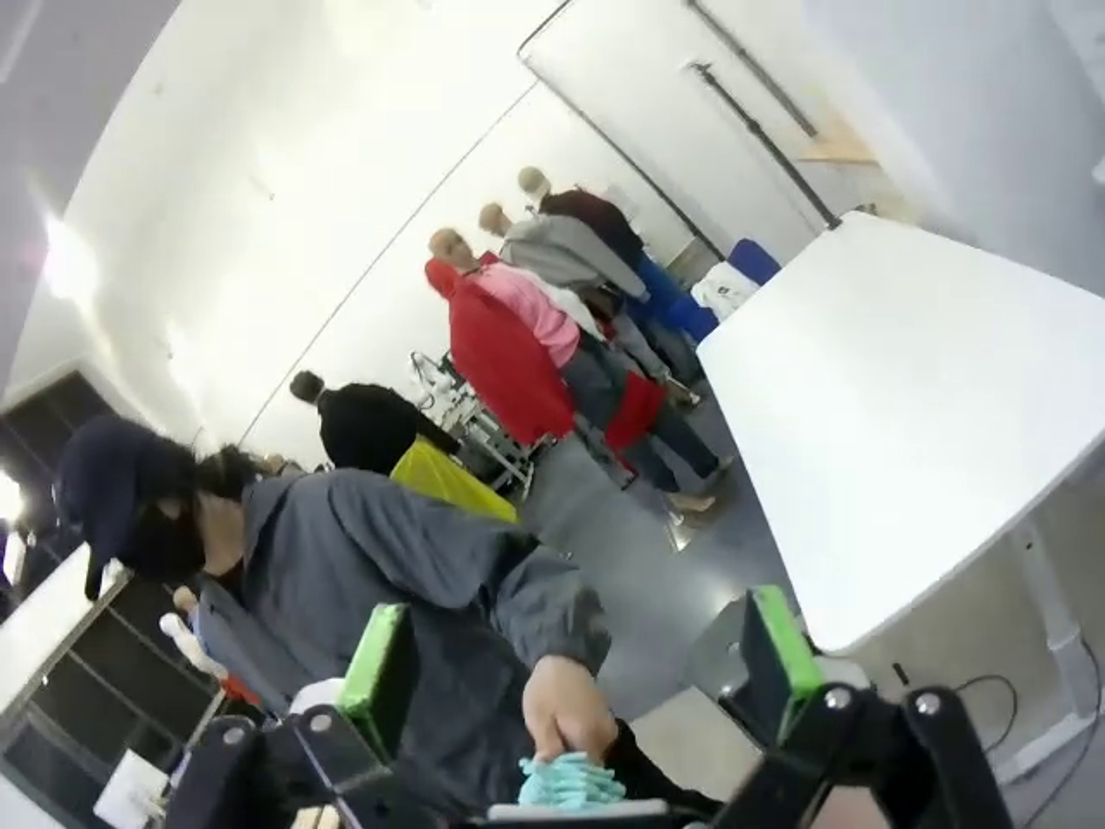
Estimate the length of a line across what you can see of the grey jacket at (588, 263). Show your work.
Actual size ~ 75.6 cm
Edges: (514, 226), (646, 293)
Size in pixels = sqrt((646 - 514)**2 + (293 - 226)**2) = 148 px
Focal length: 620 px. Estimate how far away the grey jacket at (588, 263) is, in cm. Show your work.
Depth = focal length * actual size / size in pixels = 620 * 75.6 / 148 = 316.7 cm
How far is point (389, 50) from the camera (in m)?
3.356
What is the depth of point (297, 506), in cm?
76.5
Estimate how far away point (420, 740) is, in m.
0.747
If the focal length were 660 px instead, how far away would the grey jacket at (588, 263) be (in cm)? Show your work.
Depth = focal length * actual size / size in pixels = 660 * 75.6 / 148 = 337.1 cm
